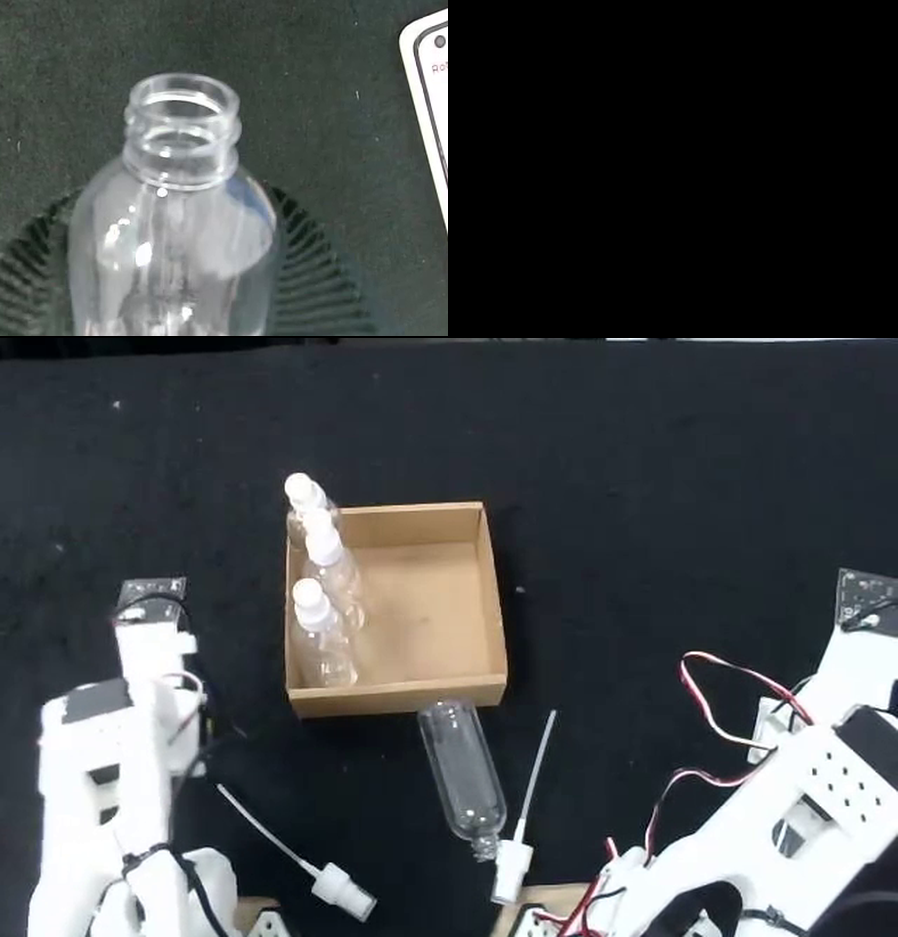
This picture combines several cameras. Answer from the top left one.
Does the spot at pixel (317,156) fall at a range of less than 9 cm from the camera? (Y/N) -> N
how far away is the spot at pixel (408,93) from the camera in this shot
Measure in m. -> 0.211 m
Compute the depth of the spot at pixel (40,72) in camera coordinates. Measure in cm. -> 17.7 cm
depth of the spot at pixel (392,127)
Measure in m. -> 0.213 m
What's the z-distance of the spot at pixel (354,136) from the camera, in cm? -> 21.1 cm
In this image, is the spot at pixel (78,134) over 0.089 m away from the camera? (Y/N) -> Y
